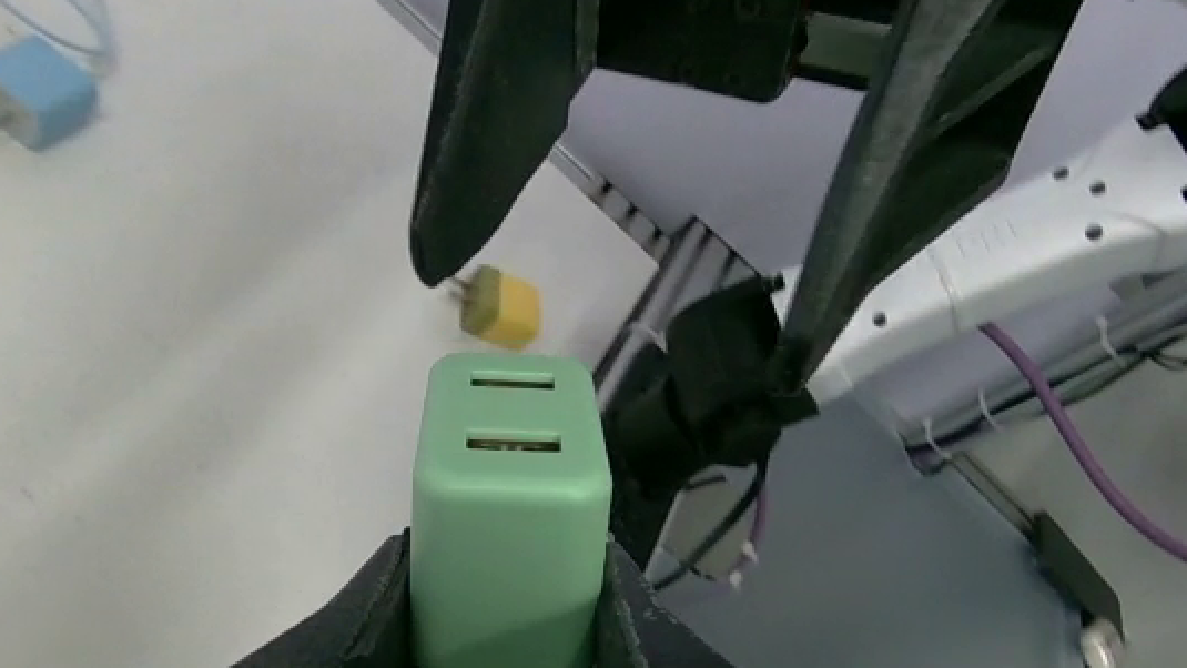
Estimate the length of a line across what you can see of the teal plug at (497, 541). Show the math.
Actual size ~ 2.5 cm
Endpoints: (410, 536), (603, 549)
Size in the image = sqrt((603 - 410)**2 + (549 - 536)**2) = 193 px
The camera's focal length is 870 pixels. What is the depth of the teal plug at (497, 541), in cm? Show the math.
Distance from the camera = focal length * actual size / size in the image = 870 * 2.5 / 193 = 11.3 cm
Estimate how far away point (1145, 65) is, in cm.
56.2
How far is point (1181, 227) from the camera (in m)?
0.38
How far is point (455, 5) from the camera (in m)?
0.13
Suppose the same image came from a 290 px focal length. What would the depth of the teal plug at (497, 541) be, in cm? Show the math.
Distance from the camera = focal length * actual size / size in the image = 290 * 2.5 / 193 = 3.8 cm
